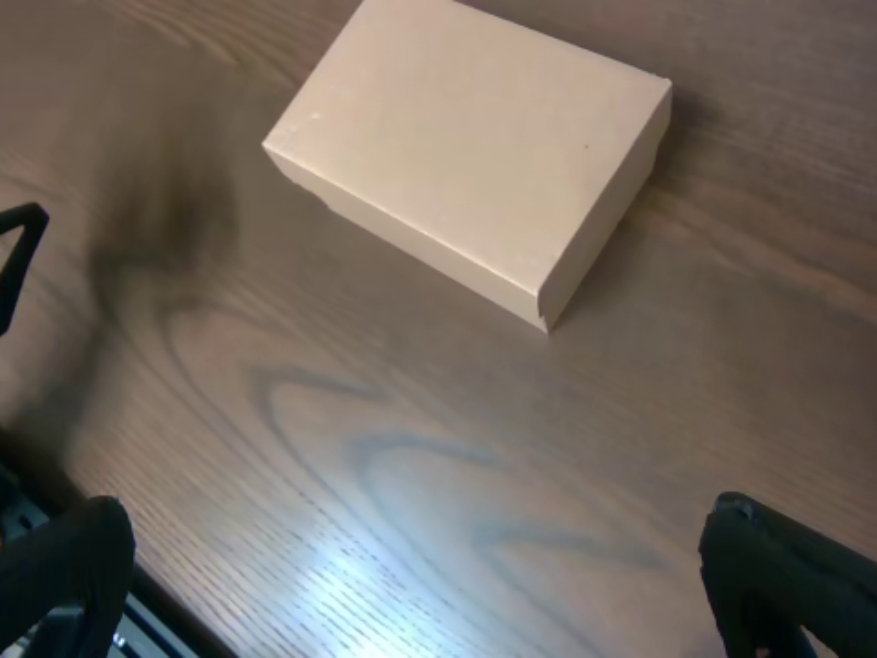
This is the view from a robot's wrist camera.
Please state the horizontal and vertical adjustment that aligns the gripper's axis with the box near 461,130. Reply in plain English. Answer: Aligning the claw with the box near 461,130 in gripper coordinates takes 2.7 cm to the right and 3.3 cm up.
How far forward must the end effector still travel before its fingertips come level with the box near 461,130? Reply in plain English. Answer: The gripper's remaining advance to be level with the box near 461,130 is 27.3 cm.
